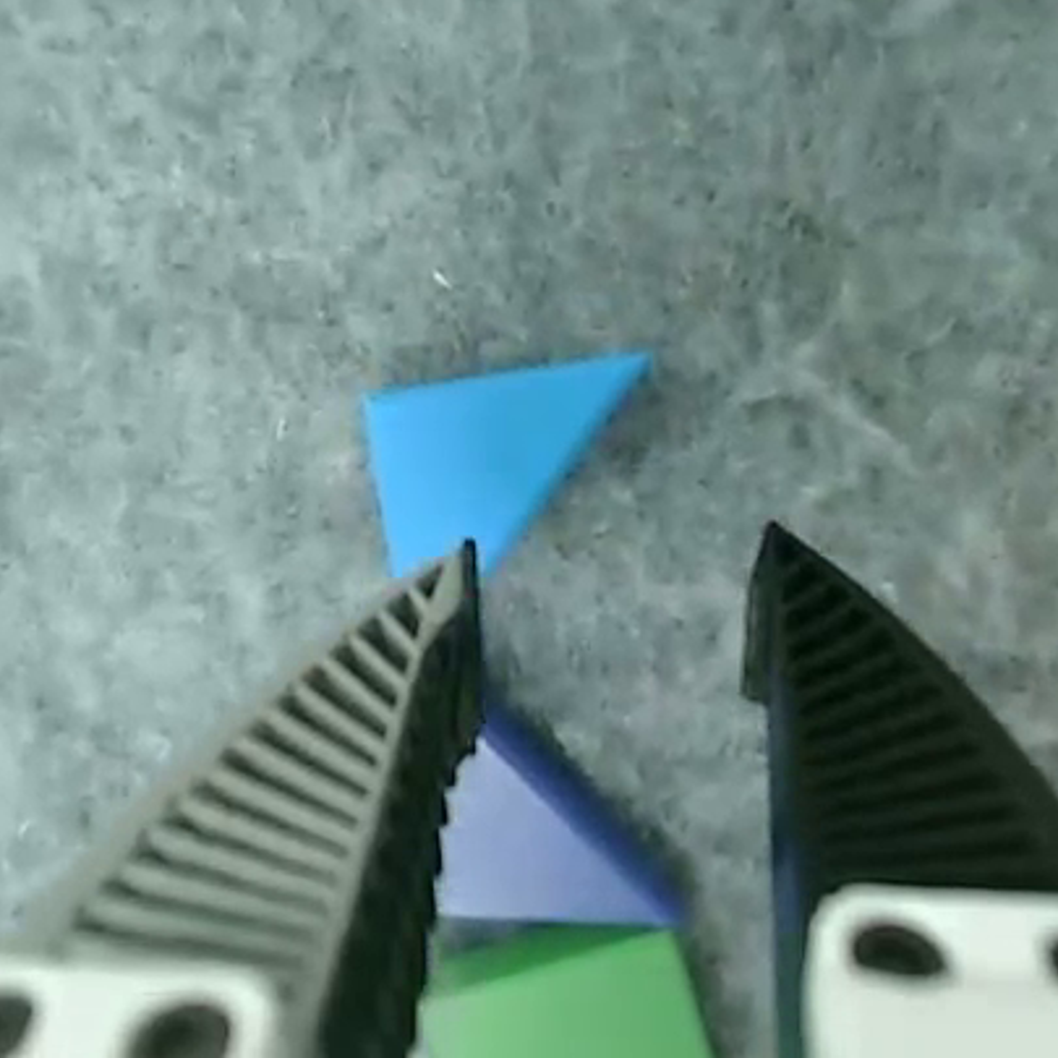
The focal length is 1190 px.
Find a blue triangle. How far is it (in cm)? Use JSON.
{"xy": [468, 455], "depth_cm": 13.5}
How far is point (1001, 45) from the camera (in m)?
0.14
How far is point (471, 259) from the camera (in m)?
0.14
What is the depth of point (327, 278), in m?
0.14
